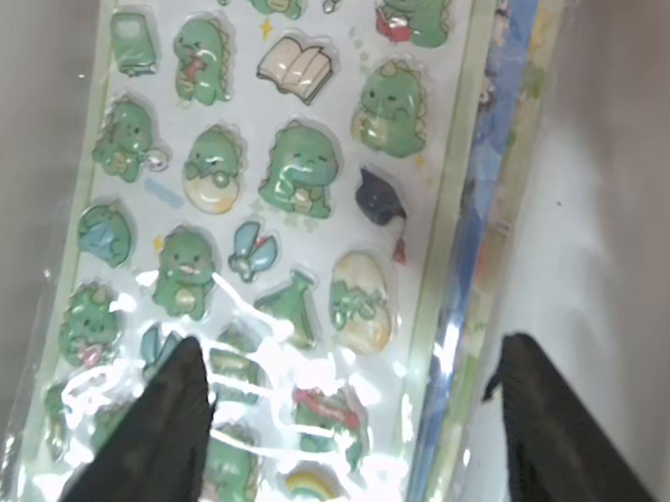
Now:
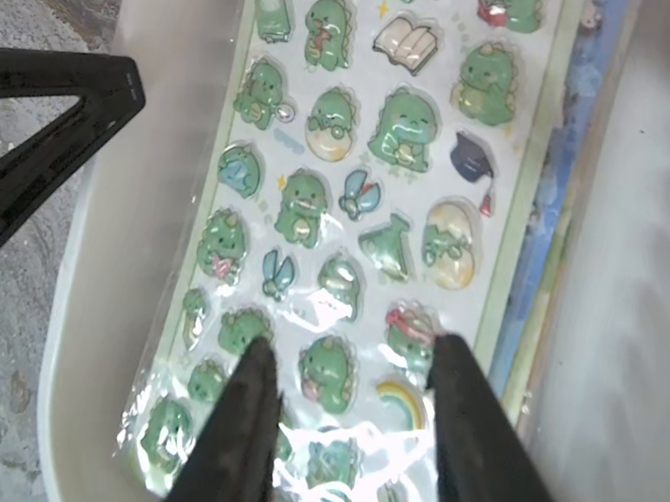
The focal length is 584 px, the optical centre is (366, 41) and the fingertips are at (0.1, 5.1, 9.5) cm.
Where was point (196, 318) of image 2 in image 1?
[62, 421]
